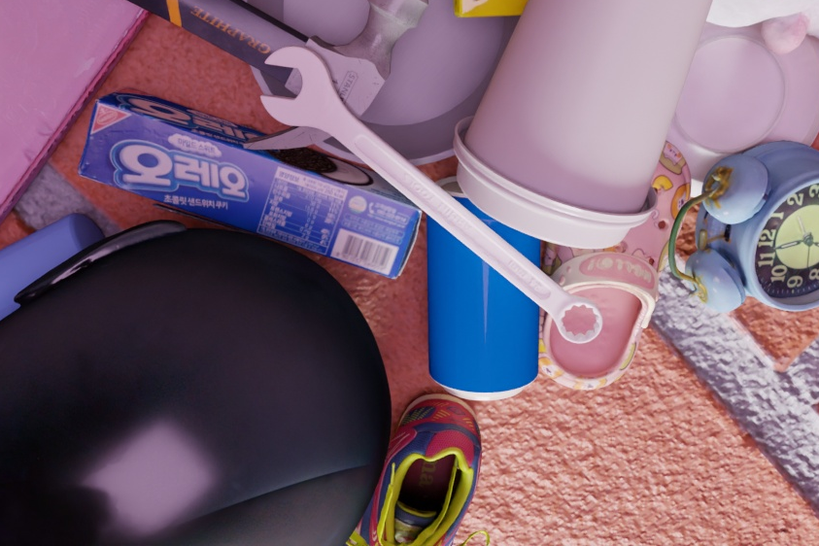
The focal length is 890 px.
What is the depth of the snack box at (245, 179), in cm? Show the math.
Opposite edges: (89, 127), (416, 236)
True size across the view ≈ 23.7 cm
Apparent size = √((416 − 89)² + (236 − 127)²) = 345 px
Depth = focal length × true size ÷ apparent size = 890 × 23.7 ÷ 345 = 61.1 cm
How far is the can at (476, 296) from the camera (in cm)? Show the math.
Opposite edges: (452, 177), (452, 392)
True size across the view ≈ 15.1 cm
Apparent size = 392 − 177 = 215 px
Depth = focal length × true size ÷ apparent size = 890 × 15.1 ÷ 215 = 62.5 cm
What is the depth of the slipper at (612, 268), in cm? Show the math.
Opposite edges: (666, 141), (591, 389)
True size across the view ≈ 18.2 cm
Apparent size = √((666 − 591)² + (389 − 141)²) = 259 px
Depth = focal length × true size ÷ apparent size = 890 × 18.2 ÷ 259 = 62.5 cm
